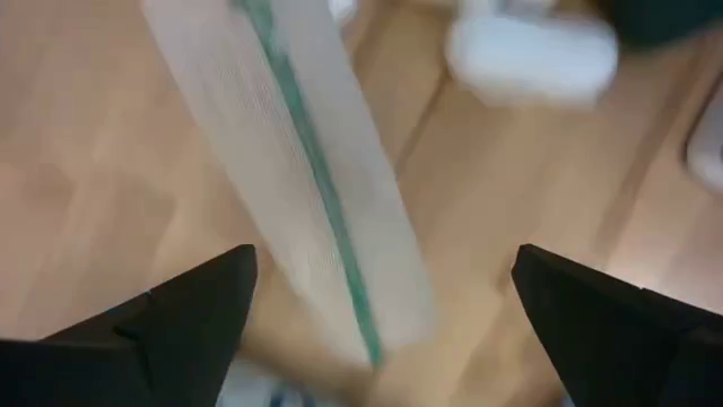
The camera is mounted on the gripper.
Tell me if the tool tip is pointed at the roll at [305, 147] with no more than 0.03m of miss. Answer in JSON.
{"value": false}
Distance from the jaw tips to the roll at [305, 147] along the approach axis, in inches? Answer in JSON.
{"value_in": 3.2}
